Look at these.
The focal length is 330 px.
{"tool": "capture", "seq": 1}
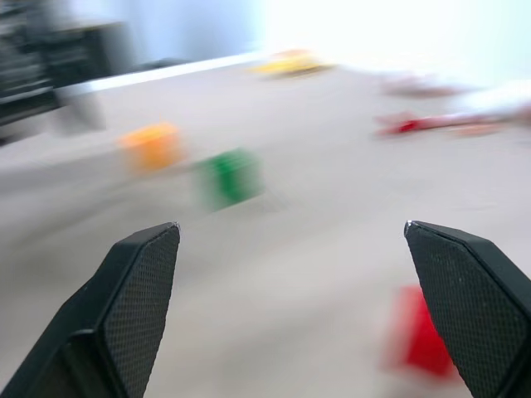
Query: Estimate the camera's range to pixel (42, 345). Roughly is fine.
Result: about 0.06 metres
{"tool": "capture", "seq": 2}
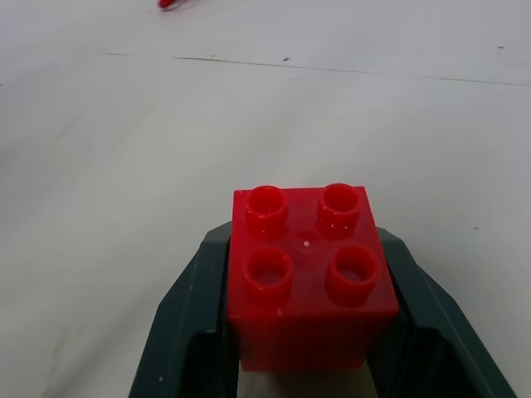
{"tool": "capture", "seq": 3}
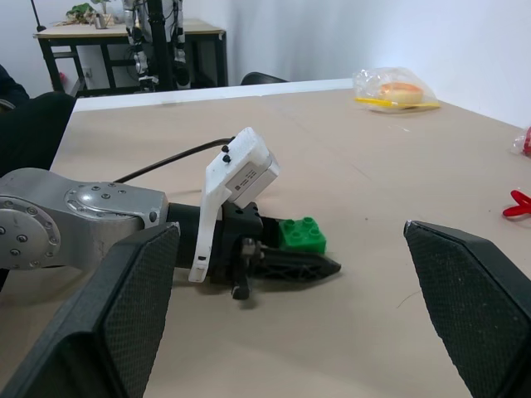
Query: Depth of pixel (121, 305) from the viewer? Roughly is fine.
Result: about 0.06 metres
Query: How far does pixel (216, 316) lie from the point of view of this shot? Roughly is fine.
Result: about 0.23 metres
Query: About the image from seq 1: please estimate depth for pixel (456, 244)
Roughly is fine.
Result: about 0.08 metres
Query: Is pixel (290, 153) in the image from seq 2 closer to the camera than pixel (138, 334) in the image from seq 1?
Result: no
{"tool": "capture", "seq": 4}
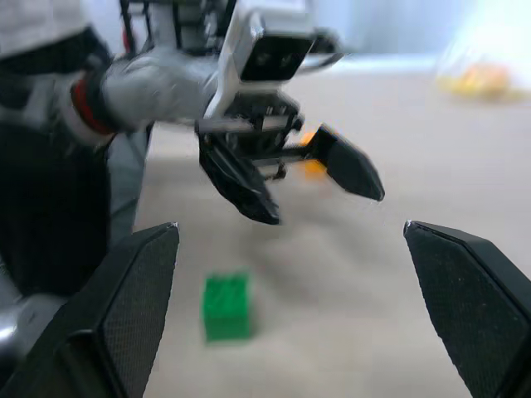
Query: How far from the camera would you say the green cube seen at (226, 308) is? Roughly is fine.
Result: about 0.20 metres
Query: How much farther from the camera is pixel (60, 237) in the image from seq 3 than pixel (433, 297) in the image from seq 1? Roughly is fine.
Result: 0.12 metres
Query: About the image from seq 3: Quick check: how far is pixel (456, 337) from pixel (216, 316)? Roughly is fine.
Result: about 0.18 metres
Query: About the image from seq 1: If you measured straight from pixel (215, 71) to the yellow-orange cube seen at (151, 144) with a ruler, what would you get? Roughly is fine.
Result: about 0.57 metres
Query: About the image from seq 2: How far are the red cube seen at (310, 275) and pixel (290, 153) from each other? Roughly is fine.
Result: about 0.09 metres
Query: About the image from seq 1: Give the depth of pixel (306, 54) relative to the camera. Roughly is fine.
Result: about 0.84 metres
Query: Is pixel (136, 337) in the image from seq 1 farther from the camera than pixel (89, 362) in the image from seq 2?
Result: no
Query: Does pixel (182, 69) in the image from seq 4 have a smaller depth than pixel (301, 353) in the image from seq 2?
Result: no
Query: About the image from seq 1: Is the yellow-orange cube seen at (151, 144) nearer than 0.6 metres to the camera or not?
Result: yes
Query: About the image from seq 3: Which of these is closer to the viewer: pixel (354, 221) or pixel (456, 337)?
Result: pixel (456, 337)
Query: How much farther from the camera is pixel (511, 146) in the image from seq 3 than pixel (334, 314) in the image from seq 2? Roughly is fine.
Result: 0.45 metres
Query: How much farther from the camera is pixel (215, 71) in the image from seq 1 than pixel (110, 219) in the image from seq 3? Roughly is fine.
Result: 0.66 metres
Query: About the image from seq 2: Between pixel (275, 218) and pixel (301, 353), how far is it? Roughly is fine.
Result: about 0.03 metres
